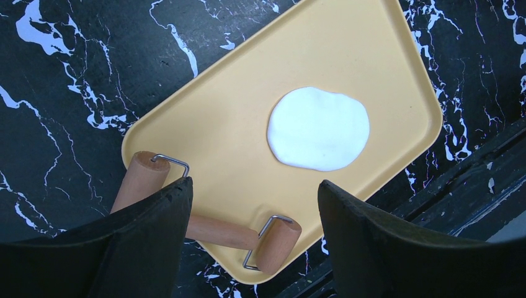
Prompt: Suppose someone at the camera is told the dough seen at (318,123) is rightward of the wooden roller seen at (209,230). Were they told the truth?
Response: yes

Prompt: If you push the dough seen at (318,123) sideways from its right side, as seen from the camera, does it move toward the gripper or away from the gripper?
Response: toward the gripper

